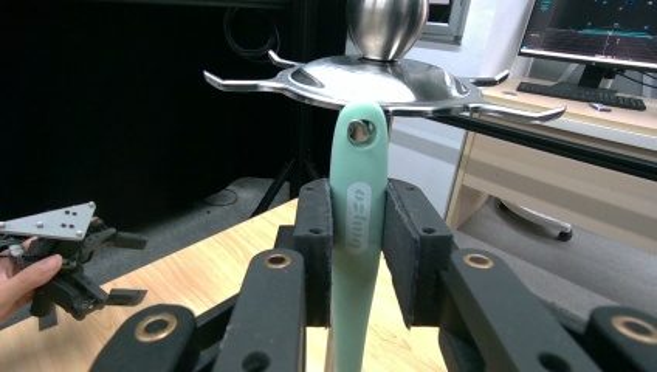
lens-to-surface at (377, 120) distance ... 9.4 centimetres
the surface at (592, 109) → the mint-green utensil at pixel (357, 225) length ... 144.5 centimetres
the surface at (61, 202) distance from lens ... 122.6 centimetres
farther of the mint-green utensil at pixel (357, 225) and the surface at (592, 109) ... The surface at (592, 109)
